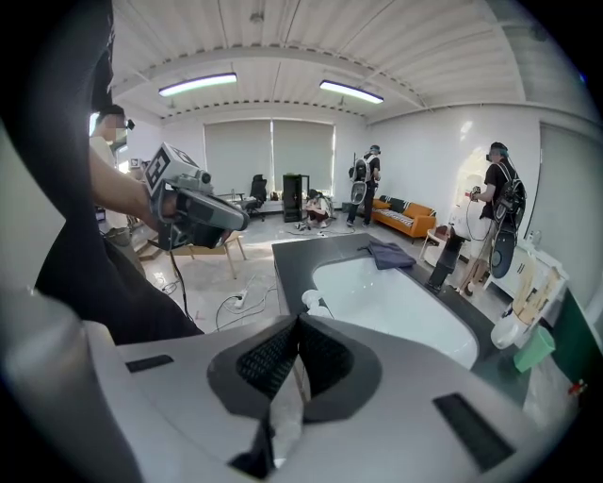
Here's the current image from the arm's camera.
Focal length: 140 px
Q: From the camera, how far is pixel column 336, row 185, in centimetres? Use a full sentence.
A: The camera is separated from pixel column 336, row 185 by 375.4 centimetres.
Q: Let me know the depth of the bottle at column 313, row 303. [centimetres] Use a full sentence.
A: The bottle at column 313, row 303 sits 26.6 centimetres from the camera.
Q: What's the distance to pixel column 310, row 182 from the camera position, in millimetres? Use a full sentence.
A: In camera coordinates, pixel column 310, row 182 has a depth of 3657 millimetres.
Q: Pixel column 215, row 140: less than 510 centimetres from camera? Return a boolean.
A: true
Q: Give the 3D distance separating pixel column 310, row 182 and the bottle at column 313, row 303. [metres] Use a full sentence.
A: Between pixel column 310, row 182 and the bottle at column 313, row 303, the distance is 3.823 metres.
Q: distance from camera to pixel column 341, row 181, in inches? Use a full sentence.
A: Along the camera's viewing axis, pixel column 341, row 181 is 147.0 inches out.
